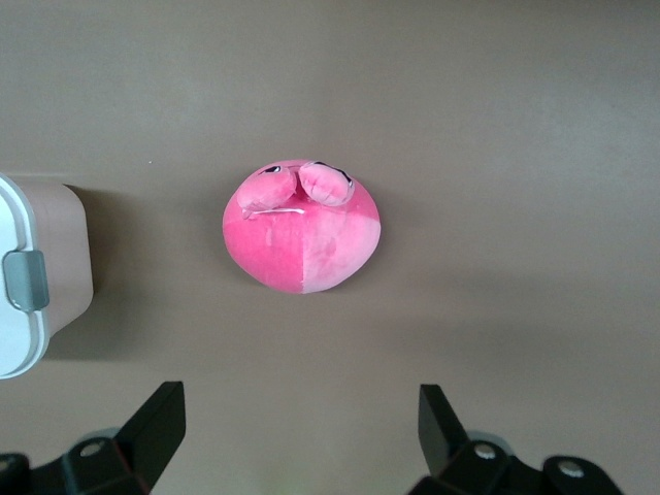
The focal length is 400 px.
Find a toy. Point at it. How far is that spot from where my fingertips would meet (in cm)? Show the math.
Where the fingertips would meet: pixel (306, 394), depth ≈ 16.4 cm
Toy: pixel (302, 228), depth ≈ 40.6 cm
Ahead = object depth − fingertip depth = 40.6 − 16.4 = 24.2 cm
Right of the fingertips ≈ -2.0 cm
Down from the fingertips ≈ -8.1 cm
Straight-line distance = √(ahead² + right² + down²) = √(24.2² + (-2.0)² + (-8.1)²) = 25.6 cm
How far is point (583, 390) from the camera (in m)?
0.59
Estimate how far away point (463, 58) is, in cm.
50.3
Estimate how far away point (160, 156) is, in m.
0.54
